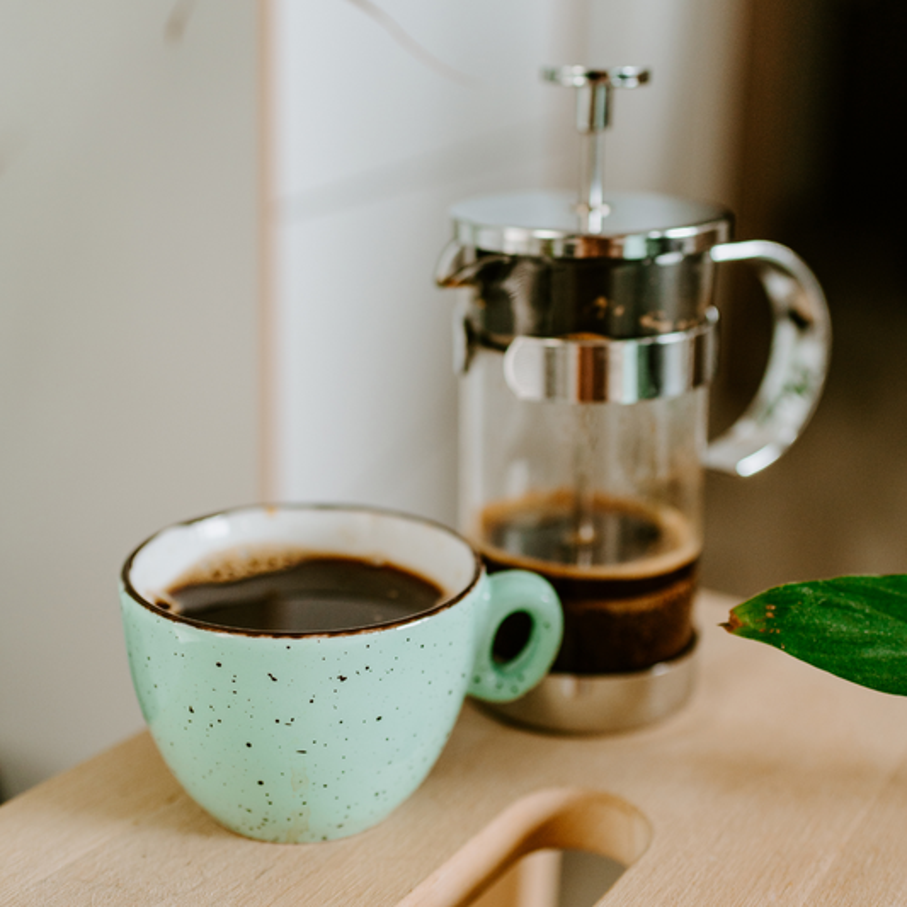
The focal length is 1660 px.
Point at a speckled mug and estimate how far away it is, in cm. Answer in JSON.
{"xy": [322, 686], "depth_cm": 40.9}
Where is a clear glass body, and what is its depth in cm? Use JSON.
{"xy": [589, 511], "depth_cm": 52.2}
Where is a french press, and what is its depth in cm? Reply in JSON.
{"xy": [611, 414], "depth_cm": 50.7}
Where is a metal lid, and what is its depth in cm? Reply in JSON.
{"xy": [574, 233], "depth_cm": 45.6}
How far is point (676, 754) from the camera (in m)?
0.484
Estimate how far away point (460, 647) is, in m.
0.431
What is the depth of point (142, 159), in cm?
57.3
